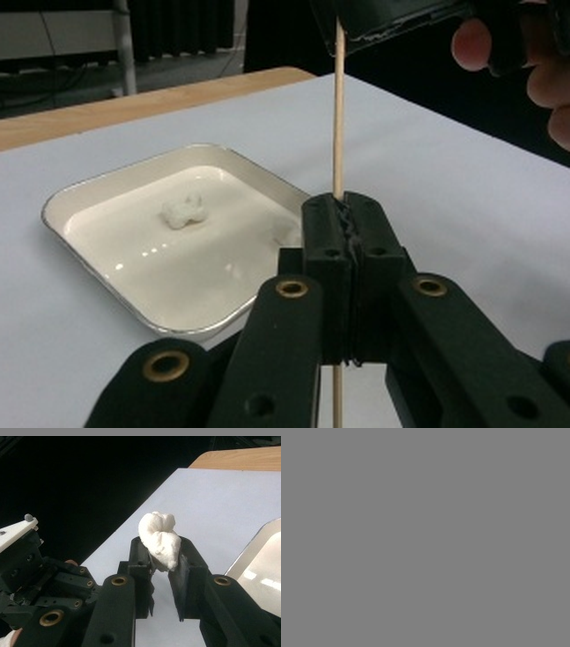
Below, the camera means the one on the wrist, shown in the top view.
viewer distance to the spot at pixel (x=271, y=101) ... 47 centimeters
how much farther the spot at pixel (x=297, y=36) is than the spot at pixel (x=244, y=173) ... 83 centimeters
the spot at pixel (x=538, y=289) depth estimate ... 27 centimeters
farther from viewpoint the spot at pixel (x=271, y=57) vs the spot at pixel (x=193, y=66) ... the spot at pixel (x=193, y=66)
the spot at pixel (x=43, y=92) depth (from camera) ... 174 centimeters
